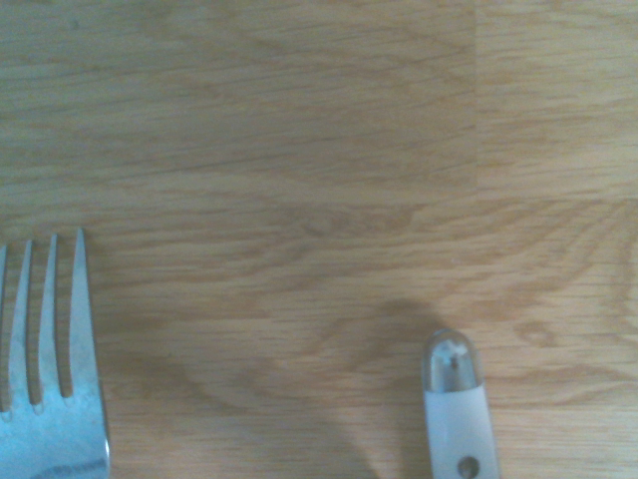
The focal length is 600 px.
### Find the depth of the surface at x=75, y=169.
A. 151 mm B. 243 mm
A

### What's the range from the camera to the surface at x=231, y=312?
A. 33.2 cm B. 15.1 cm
B

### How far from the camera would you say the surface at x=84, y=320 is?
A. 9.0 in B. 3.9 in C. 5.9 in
C

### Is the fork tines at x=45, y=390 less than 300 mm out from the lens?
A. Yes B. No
A

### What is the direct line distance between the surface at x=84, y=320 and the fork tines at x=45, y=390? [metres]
0.019 m

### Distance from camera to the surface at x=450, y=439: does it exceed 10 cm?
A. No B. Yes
B

